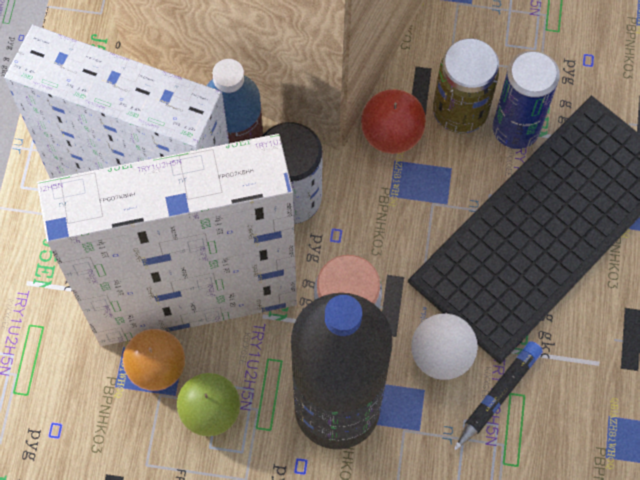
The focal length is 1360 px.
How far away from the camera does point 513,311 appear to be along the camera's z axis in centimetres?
141.2

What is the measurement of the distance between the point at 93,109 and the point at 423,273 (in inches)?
16.30

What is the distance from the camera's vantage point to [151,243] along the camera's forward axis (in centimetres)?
118.3

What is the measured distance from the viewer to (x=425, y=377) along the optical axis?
140.1 centimetres

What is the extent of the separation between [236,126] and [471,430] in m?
0.386

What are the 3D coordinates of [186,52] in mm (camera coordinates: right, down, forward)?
(-143, -201, 1456)

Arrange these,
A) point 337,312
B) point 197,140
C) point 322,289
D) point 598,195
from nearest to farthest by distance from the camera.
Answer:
point 337,312 → point 197,140 → point 322,289 → point 598,195

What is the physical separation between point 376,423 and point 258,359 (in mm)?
140

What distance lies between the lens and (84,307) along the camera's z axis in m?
1.294

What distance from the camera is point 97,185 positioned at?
114.8 cm

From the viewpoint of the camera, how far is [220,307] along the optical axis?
1.381 m

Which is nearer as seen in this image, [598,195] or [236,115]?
[236,115]

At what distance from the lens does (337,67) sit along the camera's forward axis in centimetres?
132.0

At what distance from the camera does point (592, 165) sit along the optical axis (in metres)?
1.469

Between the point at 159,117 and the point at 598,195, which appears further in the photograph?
the point at 598,195

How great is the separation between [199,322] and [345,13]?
1.228 feet

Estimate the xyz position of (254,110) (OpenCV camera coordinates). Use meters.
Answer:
(-0.066, -0.130, 1.367)
